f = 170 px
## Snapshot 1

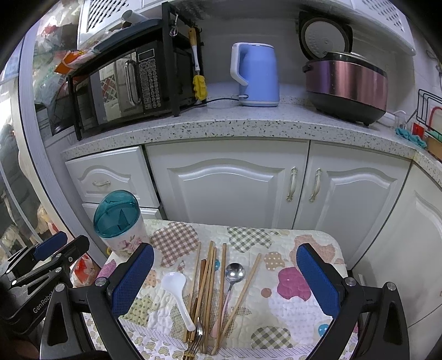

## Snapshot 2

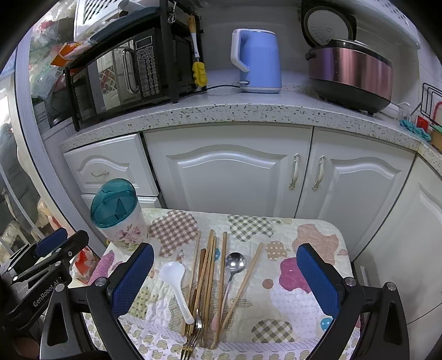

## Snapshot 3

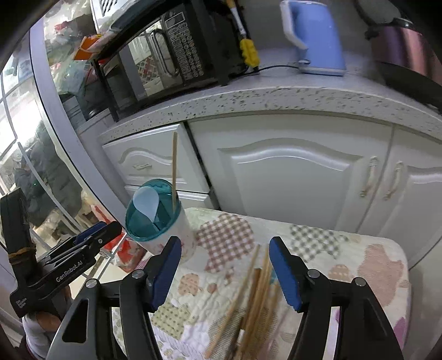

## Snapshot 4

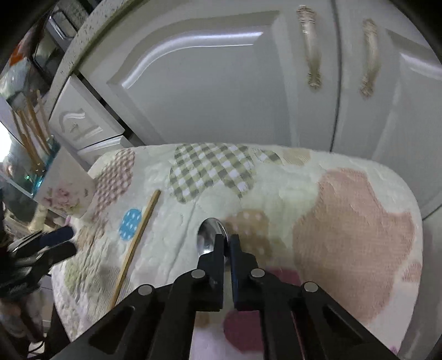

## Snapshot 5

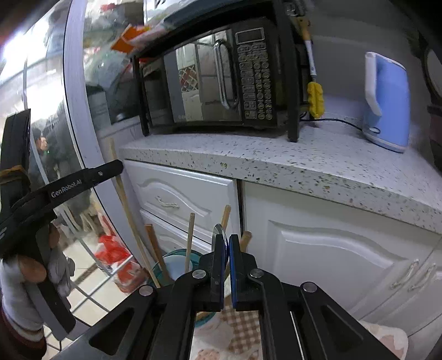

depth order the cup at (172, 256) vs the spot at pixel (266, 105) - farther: the spot at pixel (266, 105)
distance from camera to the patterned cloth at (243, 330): 24.7 centimetres
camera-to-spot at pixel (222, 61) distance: 26.5 centimetres
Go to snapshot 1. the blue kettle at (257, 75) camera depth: 45.9 centimetres
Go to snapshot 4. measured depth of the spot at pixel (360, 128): 18.0 centimetres
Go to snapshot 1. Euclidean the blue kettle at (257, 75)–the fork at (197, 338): 71.2 centimetres
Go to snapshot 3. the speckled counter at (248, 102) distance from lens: 25.7 centimetres
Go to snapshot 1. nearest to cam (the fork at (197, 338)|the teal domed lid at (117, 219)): the fork
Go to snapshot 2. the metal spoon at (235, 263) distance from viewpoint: 31.0 centimetres
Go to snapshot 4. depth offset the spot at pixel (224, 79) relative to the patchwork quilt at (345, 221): 8.6 centimetres
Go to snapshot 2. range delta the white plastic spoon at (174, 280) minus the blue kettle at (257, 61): -11.9 centimetres
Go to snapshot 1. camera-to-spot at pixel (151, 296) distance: 28.4 centimetres
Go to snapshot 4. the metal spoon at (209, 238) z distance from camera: 13.4 centimetres
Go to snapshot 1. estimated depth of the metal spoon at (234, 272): 31.9 centimetres
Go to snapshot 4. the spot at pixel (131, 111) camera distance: 29.8 centimetres
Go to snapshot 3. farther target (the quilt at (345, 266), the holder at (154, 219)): the holder
